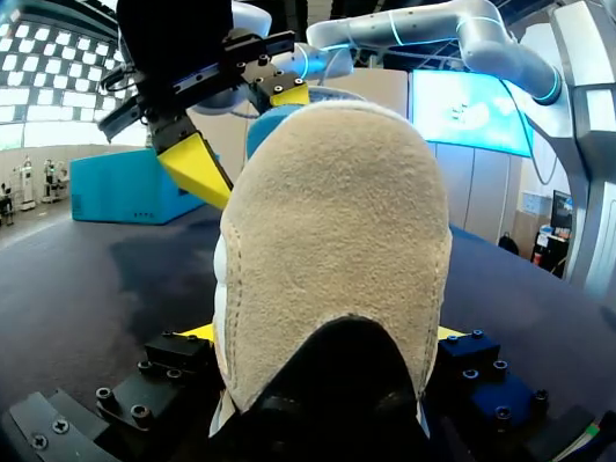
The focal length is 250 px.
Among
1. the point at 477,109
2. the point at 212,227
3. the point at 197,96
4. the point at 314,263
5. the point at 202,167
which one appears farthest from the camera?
the point at 477,109

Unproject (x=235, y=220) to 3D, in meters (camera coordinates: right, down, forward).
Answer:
(-0.018, -0.002, 0.057)

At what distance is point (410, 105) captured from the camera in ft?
6.056

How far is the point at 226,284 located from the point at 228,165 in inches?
103.68

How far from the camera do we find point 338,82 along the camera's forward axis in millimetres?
1987

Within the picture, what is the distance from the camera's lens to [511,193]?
82.74 inches

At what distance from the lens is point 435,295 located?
56 millimetres

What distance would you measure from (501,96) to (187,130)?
216.6 cm

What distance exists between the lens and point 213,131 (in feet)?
7.772

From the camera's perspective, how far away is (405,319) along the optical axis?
0.054m

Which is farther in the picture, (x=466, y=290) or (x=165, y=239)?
(x=165, y=239)

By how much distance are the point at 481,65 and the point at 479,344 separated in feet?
1.744

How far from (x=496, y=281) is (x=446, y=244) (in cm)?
26.2

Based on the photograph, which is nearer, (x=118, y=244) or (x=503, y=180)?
(x=118, y=244)

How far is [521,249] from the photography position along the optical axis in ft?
6.490

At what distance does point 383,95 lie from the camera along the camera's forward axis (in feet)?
6.265

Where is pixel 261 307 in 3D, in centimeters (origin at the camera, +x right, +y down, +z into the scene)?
(-1.1, 1.8, 5.4)

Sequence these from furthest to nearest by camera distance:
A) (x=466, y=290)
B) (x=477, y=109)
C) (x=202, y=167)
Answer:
1. (x=477, y=109)
2. (x=466, y=290)
3. (x=202, y=167)

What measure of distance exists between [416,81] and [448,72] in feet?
1.012

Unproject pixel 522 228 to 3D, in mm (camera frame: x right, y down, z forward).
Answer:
(2439, -18, 1999)

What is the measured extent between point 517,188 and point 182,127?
10.599 ft

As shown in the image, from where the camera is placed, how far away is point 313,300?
53 mm

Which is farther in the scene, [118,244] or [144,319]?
[118,244]
